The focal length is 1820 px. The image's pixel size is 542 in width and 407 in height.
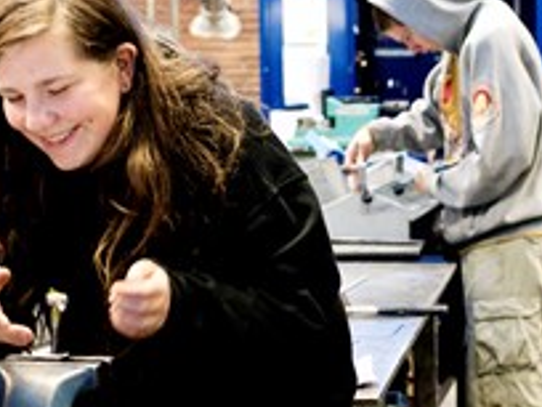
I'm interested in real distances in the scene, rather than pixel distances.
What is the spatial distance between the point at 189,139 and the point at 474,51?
7.92 ft

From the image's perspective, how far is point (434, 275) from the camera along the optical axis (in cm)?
511

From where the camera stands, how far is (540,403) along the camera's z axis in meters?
4.88

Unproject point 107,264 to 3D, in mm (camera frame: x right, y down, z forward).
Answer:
(-214, 80, 2377)

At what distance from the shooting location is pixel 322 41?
32.9 feet

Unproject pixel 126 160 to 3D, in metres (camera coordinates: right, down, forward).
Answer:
(-0.19, -0.06, 2.40)

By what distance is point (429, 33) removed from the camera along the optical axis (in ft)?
16.1

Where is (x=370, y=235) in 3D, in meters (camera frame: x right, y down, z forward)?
(0.31, 0.10, 5.71)

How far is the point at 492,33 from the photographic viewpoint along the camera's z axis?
4706 millimetres

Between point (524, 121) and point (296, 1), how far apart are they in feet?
17.9

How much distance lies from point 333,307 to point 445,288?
8.47 feet

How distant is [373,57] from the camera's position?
1027cm

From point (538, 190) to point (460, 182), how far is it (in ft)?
0.67

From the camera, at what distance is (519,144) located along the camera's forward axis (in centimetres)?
471

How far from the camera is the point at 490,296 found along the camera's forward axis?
492 cm

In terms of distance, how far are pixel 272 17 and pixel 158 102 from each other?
25.3 feet

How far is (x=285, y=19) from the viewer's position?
1008 cm

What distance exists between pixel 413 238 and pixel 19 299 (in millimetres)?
3317
